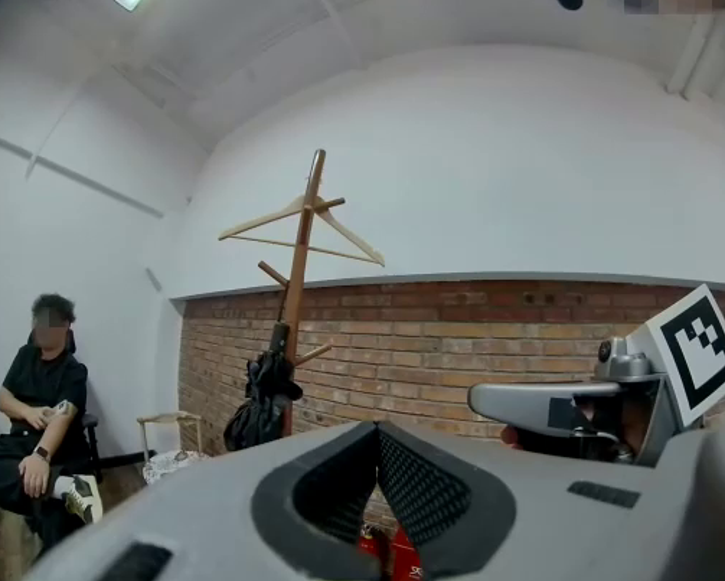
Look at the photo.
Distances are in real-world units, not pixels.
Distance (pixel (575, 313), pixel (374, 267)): 75 cm
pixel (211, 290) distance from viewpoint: 119 cm
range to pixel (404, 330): 80 cm
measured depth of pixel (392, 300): 86 cm
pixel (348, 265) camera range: 82 cm
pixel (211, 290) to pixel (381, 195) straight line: 111 cm
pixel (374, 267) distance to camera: 77 cm
